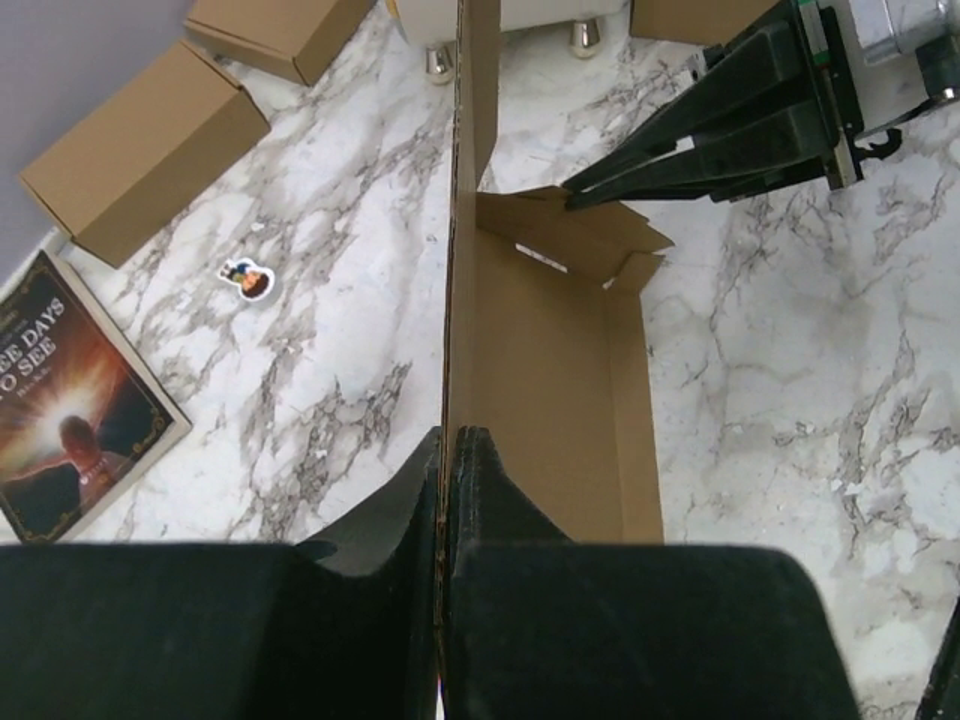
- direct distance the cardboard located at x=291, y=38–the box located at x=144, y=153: 6 inches
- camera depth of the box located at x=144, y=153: 18 inches
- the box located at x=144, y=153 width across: 4 inches
